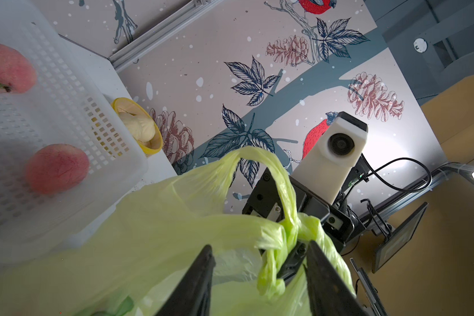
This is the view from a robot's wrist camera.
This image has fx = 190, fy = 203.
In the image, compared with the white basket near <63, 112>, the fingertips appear lower.
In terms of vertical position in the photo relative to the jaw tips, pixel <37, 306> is further down.
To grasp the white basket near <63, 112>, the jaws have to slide left.
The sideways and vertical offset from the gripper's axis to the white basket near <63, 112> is 34.7 centimeters to the left and 2.4 centimeters down.
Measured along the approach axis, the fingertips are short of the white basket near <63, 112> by 26.7 centimeters.
